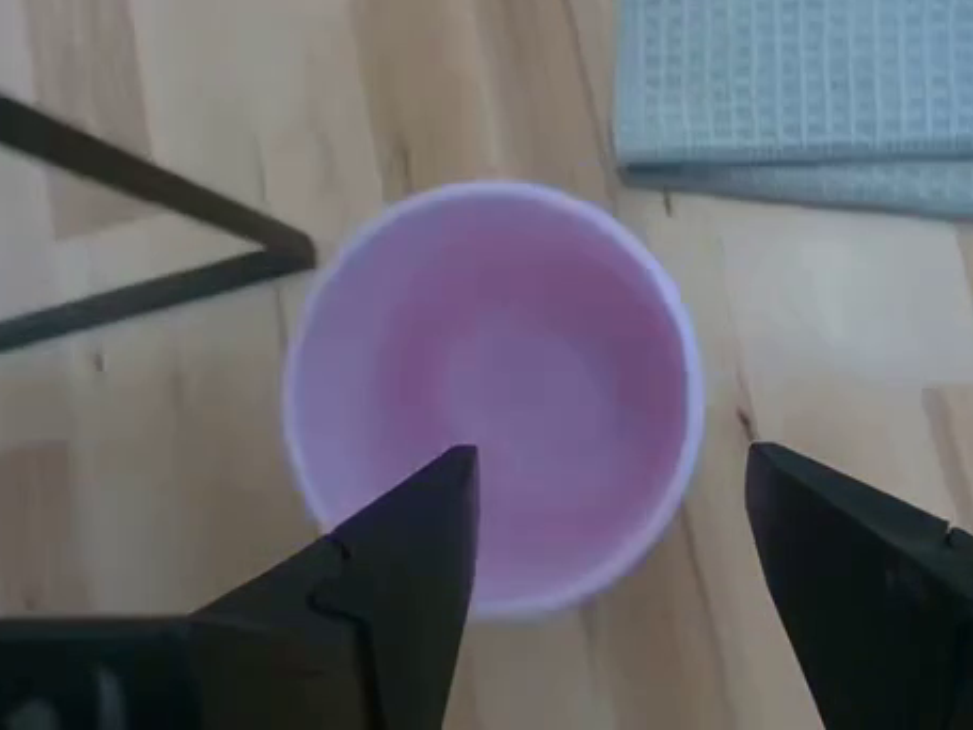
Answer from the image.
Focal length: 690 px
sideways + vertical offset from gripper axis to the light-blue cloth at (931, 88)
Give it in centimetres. You'd move 10.6 centimetres to the right and 5.7 centimetres up.
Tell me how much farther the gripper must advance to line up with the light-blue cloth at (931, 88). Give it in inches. Close to 5.0 inches.
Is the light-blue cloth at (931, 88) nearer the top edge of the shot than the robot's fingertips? Yes.
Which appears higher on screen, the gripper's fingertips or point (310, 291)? Point (310, 291) is higher in the photo.
